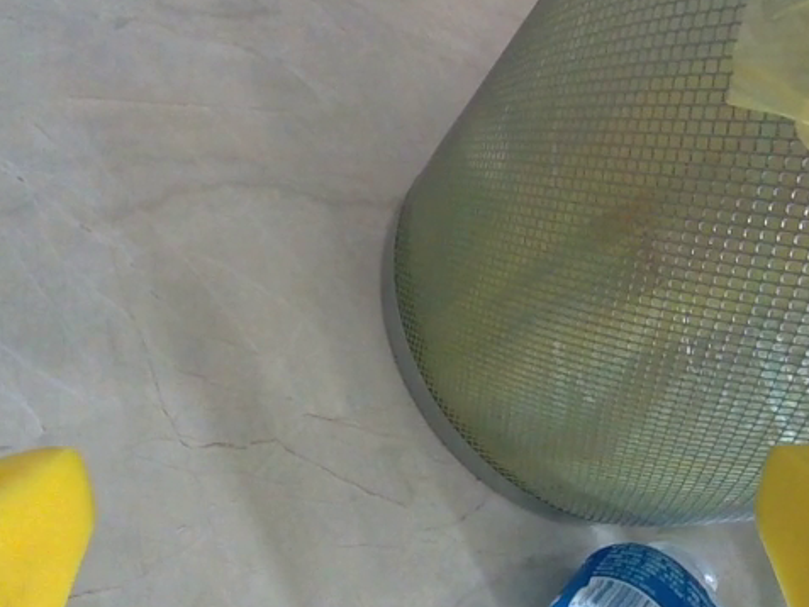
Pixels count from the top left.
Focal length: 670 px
The lateral and vertical move bringing the gripper in line with the blue label is 79 millimetres right and 153 millimetres down.
The blue label is at a depth of 243 millimetres.
